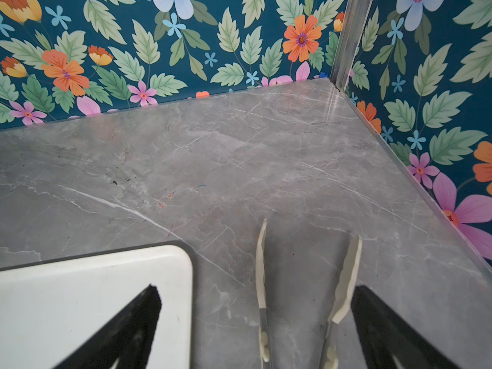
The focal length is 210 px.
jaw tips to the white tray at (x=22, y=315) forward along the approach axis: 0.082 metres
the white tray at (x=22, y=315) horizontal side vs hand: left
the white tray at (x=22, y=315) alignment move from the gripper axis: left 0.256 metres / down 0.143 metres
